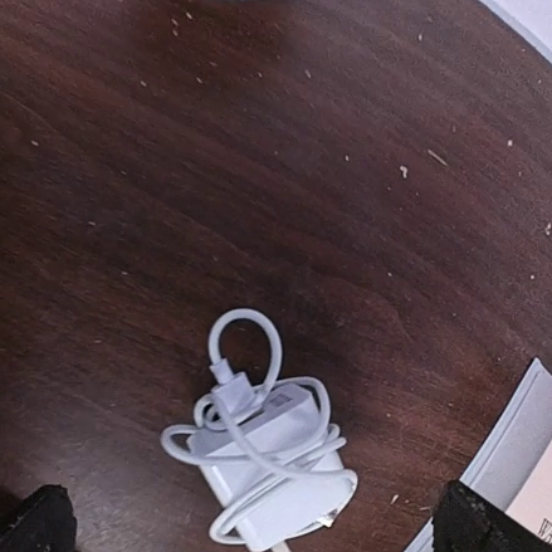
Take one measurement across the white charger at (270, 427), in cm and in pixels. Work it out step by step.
Physical span ≈ 5.4 cm
Edge pixels: (199, 466), (328, 397)
Span in pixels = √((328 − 199)² + (466 − 397)²) = 146 px
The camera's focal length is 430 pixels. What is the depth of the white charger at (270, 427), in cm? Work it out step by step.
Distance from the camera = focal length × physical span / span in pixels = 430 × 5.4 / 146 = 15.9 cm
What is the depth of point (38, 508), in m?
0.077
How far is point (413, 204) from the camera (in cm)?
20.5
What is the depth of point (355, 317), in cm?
19.8
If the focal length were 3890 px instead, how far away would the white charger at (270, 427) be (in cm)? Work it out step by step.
Distance from the camera = focal length × physical span / span in pixels = 3890 × 5.4 / 146 = 143.9 cm
